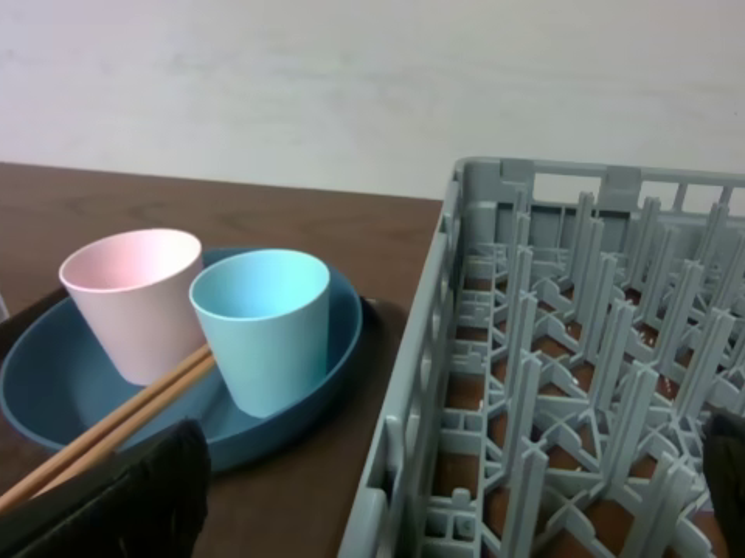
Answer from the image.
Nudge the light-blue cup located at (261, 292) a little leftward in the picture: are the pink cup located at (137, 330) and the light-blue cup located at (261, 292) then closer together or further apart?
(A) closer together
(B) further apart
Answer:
A
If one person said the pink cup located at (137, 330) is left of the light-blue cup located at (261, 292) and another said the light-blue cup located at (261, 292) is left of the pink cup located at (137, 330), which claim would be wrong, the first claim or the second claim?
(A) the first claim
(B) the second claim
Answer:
B
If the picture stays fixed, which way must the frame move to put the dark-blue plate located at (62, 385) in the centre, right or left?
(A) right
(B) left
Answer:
B
